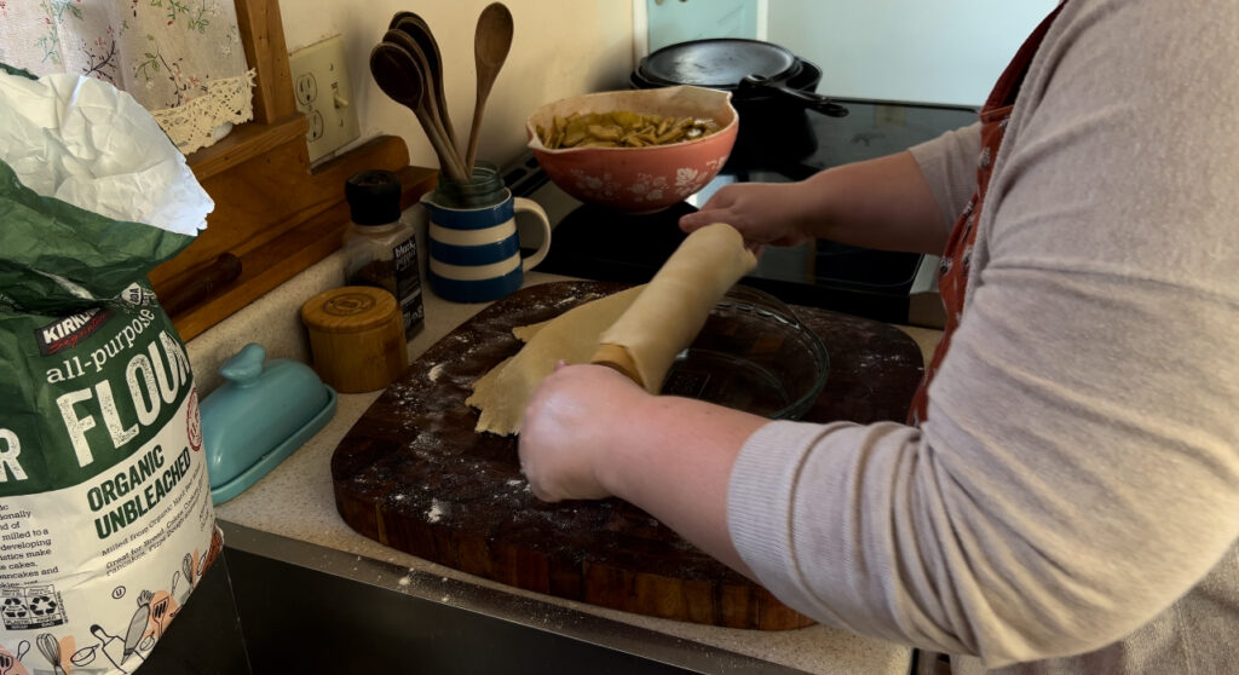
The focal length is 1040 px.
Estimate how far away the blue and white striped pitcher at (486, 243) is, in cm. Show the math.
Edge pixels: (486, 167), (486, 303)
Real span across the view: about 15.4 cm
Apparent span = 303 - 167 = 136 px
Distance = focal length * real span / apparent span = 1040 * 15.4 / 136 = 117.8 cm
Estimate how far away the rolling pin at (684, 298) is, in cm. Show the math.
Edge pixels: (733, 227), (621, 373)
Real span across the view: about 16.2 cm
Apparent span = sqrt((733 - 621)^2 + (373 - 227)^2) = 184 px
Distance = focal length * real span / apparent span = 1040 * 16.2 / 184 = 91.6 cm
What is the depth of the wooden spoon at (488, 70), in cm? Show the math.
Edge pixels: (496, 2), (471, 172)
Real span across the view: about 20.8 cm
Apparent span = sqrt((496 - 471)^2 + (172 - 2)^2) = 172 px
Distance = focal length * real span / apparent span = 1040 * 20.8 / 172 = 125.8 cm
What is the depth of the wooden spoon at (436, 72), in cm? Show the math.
Edge pixels: (389, 23), (458, 153)
Real span across the view: about 16.2 cm
Apparent span = sqrt((458 - 389)^2 + (153 - 23)^2) = 147 px
Distance = focal length * real span / apparent span = 1040 * 16.2 / 147 = 114.6 cm
